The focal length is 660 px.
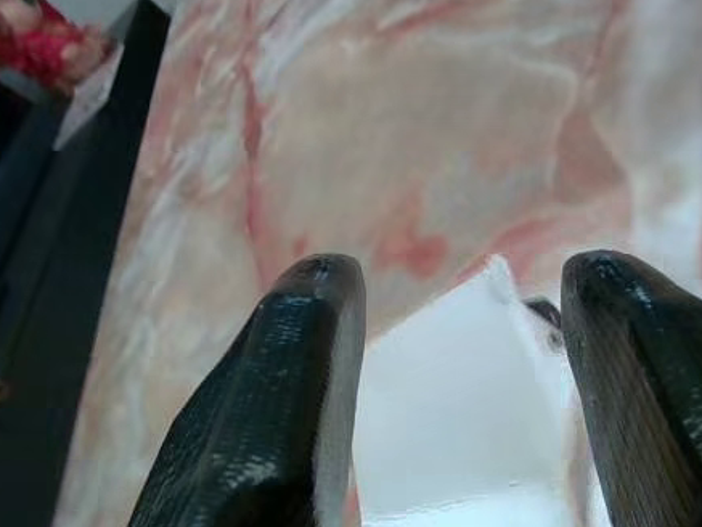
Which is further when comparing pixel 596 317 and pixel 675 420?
pixel 596 317

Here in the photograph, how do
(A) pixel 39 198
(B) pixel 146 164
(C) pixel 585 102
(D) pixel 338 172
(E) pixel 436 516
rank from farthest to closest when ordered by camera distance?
(A) pixel 39 198
(B) pixel 146 164
(D) pixel 338 172
(C) pixel 585 102
(E) pixel 436 516

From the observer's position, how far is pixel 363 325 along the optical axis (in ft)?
0.381

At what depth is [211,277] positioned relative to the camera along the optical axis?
297mm

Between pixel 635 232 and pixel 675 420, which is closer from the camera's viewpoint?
pixel 675 420

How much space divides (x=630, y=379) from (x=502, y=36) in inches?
7.60

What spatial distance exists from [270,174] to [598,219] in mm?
178

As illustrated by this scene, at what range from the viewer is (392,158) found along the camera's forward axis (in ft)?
0.799

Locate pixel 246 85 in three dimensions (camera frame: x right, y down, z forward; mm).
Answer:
(-63, -107, 391)

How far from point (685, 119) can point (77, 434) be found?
285 millimetres

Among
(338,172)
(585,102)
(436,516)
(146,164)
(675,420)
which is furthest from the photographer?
(146,164)

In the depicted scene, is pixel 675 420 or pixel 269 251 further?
pixel 269 251

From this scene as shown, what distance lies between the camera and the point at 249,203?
1.007 feet

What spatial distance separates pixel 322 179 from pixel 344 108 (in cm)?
4.0

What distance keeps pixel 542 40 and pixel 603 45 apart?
2.8 cm

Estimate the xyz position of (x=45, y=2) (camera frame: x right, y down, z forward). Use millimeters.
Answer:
(-579, -498, 1252)

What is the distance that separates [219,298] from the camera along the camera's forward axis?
28.2 centimetres

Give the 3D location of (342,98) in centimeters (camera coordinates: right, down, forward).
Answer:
(-0.4, -7.6, 29.5)

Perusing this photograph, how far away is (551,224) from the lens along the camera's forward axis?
0.174 m

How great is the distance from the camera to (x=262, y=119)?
13.71 inches

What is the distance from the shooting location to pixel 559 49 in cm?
20.8

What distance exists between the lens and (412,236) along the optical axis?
0.215 metres

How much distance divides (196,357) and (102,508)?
67mm
